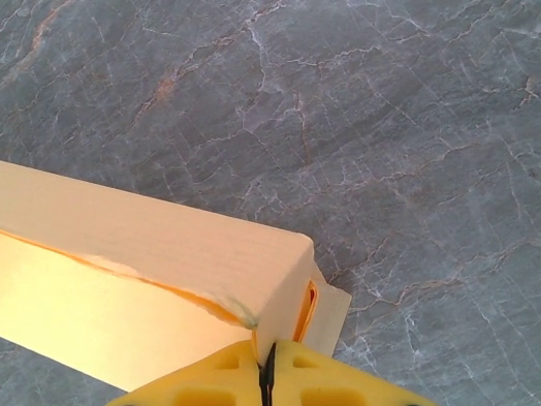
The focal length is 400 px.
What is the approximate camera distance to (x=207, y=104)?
0.234 metres

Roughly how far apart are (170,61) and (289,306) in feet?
0.654

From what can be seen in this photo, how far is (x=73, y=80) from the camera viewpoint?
0.265 m

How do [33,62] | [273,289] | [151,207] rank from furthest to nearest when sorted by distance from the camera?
[33,62] > [151,207] > [273,289]

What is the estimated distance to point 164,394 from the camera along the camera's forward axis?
6.6cm

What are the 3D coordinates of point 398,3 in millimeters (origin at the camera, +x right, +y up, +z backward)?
(66, 104, -210)

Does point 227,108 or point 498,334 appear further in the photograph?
point 227,108

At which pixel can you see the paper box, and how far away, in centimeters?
(121,244), 9.3 centimeters

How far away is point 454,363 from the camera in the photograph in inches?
7.09

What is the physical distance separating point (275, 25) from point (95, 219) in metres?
0.170

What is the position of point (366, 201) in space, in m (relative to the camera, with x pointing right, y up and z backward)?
(0.047, 0.000, -0.201)

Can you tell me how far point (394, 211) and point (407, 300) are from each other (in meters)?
0.043

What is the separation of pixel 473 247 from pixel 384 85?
0.297ft

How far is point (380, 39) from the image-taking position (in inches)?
8.28

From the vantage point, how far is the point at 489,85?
0.630ft

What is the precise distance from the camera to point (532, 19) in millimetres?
191

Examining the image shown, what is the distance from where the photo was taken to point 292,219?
21.0cm

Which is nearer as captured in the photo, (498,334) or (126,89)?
(498,334)
